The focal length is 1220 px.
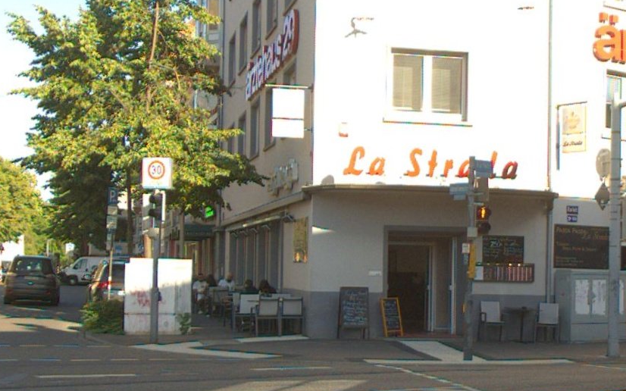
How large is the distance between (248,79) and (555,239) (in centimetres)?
1325

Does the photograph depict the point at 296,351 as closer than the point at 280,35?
Yes

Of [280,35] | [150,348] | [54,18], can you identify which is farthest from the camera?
[280,35]

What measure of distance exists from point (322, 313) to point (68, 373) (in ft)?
34.4

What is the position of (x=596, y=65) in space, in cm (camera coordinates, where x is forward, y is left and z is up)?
(2948, -687, 302)

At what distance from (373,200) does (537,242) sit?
13.2 ft

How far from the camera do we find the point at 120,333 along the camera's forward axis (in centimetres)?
2778

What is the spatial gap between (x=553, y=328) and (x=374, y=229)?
4.90 metres

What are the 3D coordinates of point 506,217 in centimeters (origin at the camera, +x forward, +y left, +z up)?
(2807, -448, -47)

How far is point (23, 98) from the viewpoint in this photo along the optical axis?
99.5ft

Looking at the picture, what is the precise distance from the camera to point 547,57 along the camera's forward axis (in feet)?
93.7

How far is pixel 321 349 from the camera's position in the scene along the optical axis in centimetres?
2459

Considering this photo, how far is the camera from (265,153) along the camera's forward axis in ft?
116

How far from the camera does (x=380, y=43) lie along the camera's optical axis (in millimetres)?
27778

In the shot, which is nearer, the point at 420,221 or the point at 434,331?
the point at 420,221

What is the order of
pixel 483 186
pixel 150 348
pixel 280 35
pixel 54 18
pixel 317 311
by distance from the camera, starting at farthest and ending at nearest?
pixel 280 35 > pixel 54 18 > pixel 317 311 > pixel 150 348 > pixel 483 186

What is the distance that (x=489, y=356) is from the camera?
23.9m

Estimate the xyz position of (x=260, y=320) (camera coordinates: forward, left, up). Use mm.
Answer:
(29036, 1233, -2811)

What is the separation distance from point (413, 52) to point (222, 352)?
8552 millimetres

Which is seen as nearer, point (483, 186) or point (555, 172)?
point (483, 186)

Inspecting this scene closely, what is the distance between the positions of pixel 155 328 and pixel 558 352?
909 centimetres

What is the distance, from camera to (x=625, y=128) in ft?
99.5

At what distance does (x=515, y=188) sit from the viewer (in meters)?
28.1
